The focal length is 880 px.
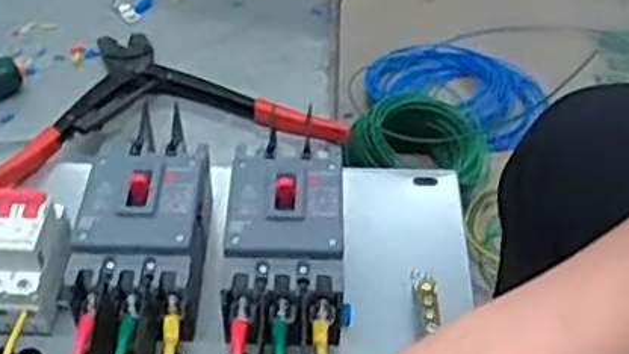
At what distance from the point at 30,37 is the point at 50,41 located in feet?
0.073

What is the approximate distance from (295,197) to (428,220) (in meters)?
0.155

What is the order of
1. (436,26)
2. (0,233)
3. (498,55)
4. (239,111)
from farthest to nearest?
(436,26) > (498,55) > (239,111) > (0,233)

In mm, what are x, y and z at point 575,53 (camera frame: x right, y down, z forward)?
(486, -230, 1647)

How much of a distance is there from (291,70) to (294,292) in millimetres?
333

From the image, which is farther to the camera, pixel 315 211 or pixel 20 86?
pixel 20 86

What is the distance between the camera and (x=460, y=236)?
2.186 feet

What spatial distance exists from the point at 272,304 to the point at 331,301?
0.122 feet

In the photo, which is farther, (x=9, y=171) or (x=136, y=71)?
(x=136, y=71)

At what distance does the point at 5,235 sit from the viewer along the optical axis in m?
0.533

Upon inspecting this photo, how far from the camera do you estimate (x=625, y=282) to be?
1.223 ft

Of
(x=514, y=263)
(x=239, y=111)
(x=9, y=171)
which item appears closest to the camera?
(x=514, y=263)

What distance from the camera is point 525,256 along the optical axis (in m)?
0.590

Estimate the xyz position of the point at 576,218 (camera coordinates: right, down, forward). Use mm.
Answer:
(170, 27, 569)

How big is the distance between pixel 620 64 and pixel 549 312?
1.378 metres

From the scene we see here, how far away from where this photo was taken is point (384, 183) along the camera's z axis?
0.679 meters

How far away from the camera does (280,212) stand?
549mm

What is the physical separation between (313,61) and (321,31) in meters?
0.050

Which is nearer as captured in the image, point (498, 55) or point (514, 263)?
point (514, 263)

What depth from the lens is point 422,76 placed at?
1.531m

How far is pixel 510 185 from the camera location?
57.4 centimetres

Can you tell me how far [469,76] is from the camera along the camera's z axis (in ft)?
5.070

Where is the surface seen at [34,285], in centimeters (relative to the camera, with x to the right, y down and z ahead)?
(-17.3, 6.7, 53.6)
